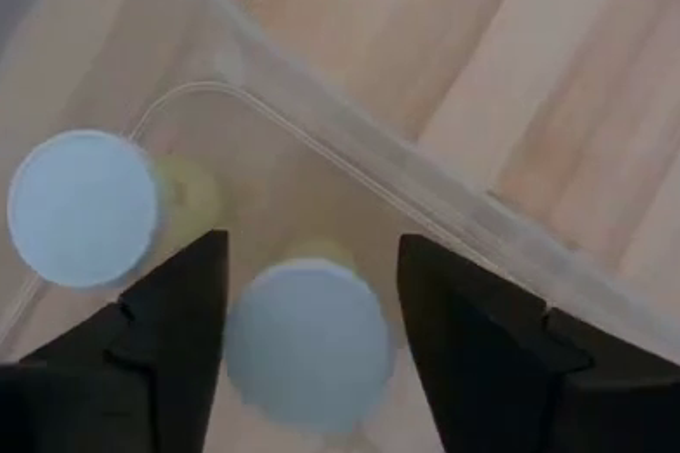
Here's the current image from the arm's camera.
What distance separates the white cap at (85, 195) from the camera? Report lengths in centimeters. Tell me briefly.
The white cap at (85, 195) sits 8.9 cm from the camera.
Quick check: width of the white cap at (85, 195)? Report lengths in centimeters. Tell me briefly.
A grasp on the white cap at (85, 195) requires a jaw opening of about 2.5 cm.
